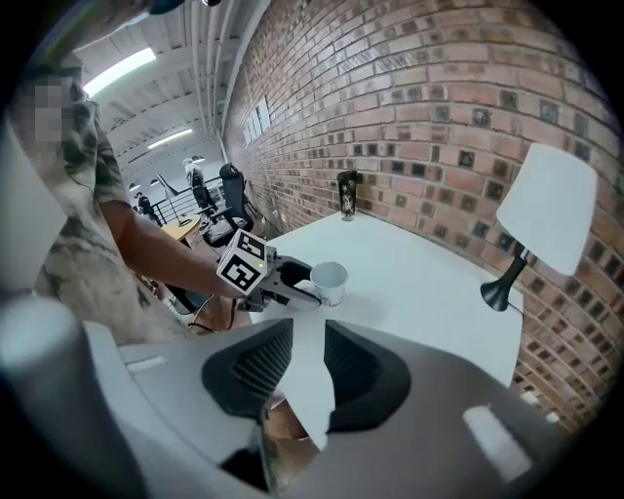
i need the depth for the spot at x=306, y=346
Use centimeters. 25 centimeters
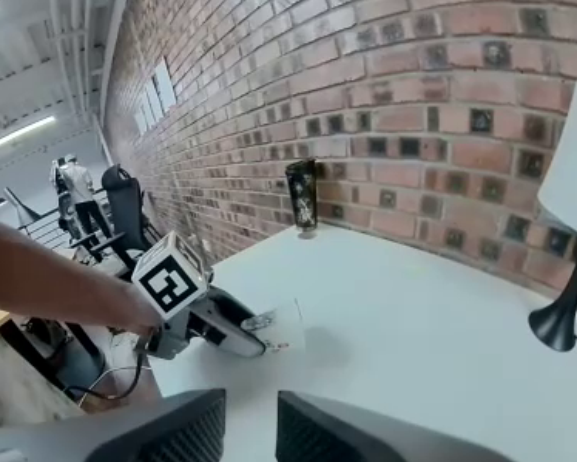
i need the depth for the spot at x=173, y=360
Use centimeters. 31 centimeters
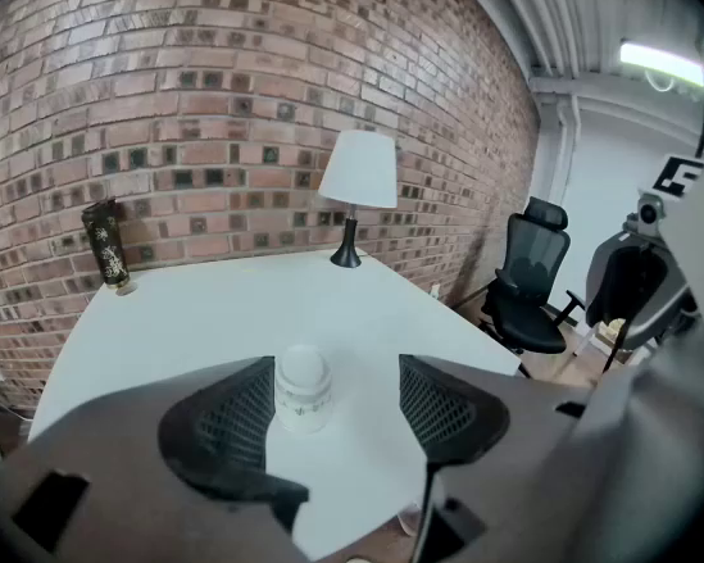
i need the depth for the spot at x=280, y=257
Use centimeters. 56 centimeters
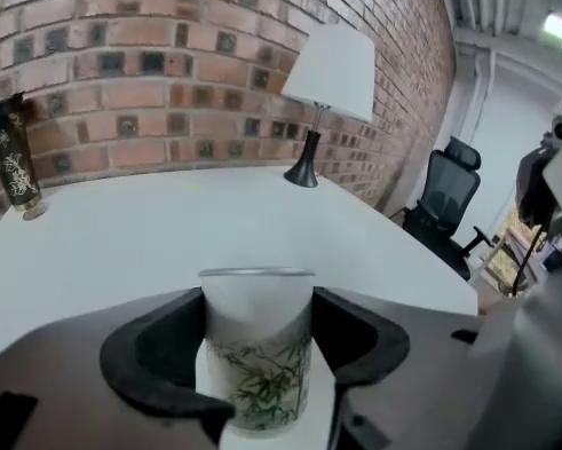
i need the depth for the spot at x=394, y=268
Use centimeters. 27 centimeters
